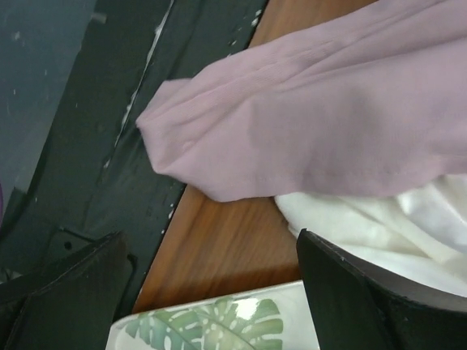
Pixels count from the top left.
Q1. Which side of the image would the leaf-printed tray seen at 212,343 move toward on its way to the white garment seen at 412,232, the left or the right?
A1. right

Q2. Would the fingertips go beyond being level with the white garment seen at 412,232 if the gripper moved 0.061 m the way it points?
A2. yes

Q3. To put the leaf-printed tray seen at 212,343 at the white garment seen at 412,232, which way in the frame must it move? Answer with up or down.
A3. up

